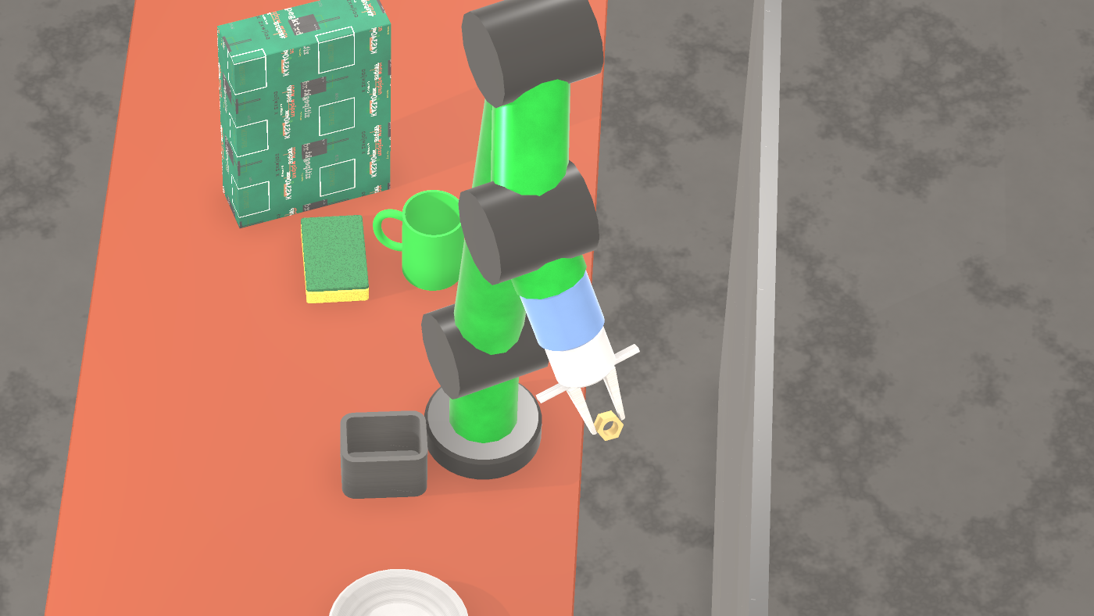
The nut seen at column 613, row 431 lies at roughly 480 centimeters from the camera.
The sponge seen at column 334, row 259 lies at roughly 535 centimeters from the camera.
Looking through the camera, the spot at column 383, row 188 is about 546 centimeters away.
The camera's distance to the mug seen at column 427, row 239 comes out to 529 centimeters.
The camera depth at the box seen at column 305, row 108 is 530 centimeters.
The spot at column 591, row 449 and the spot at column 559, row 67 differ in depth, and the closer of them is the spot at column 559, row 67.
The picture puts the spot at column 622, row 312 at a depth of 643 centimeters.
